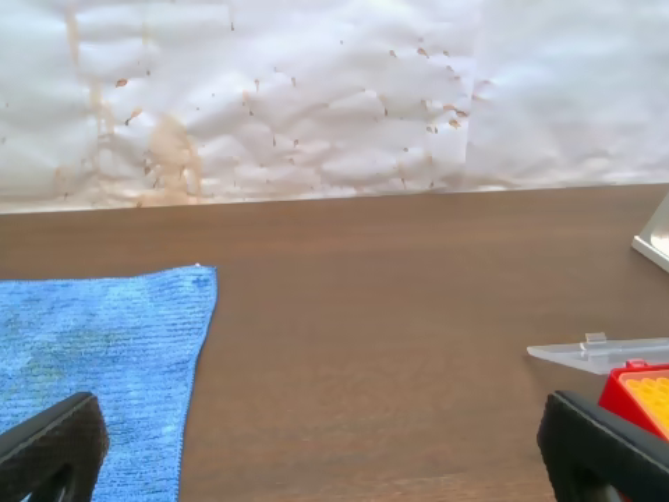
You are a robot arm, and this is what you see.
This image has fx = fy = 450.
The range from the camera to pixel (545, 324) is forty centimetres.
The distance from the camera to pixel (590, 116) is sixty-three centimetres.
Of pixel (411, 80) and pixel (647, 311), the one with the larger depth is pixel (411, 80).
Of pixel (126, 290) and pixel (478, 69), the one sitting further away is pixel (478, 69).
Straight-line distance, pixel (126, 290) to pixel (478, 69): forty-nine centimetres.
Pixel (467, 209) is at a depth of sixty centimetres.
